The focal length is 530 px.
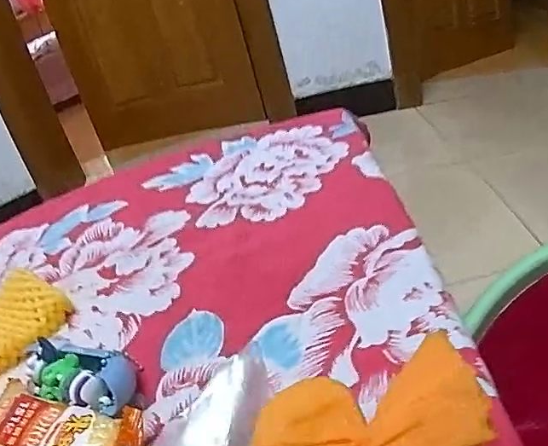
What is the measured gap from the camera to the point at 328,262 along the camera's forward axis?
0.26 metres

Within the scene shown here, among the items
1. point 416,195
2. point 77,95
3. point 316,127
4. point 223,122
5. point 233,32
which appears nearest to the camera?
point 316,127

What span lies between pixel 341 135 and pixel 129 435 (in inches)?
10.72

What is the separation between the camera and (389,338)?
20.2 centimetres

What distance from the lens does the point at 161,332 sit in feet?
0.80

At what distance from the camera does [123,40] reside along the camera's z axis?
198.3cm

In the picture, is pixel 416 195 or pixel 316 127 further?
pixel 416 195

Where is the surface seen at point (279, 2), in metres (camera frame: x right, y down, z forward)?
(-0.001, -0.742, 1.634)

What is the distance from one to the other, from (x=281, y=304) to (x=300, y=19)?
5.270 feet

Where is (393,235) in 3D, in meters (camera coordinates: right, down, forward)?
(0.060, 0.006, 0.261)

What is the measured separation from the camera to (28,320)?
26.9 centimetres

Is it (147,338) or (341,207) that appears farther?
(341,207)

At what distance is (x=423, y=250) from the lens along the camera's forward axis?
0.24 meters

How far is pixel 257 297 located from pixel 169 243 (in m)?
0.09

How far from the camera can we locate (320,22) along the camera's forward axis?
5.512ft

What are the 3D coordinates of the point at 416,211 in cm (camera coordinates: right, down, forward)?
(35.0, -3.8, 127.9)

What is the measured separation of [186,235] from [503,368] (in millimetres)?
199

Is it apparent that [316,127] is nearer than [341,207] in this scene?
No

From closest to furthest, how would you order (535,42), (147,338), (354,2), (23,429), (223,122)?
(23,429), (147,338), (354,2), (223,122), (535,42)

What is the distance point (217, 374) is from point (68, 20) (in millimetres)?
2197

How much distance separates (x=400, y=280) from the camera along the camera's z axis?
22.9 cm

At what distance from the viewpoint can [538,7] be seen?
9.654ft

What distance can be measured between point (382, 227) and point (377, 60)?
1636mm
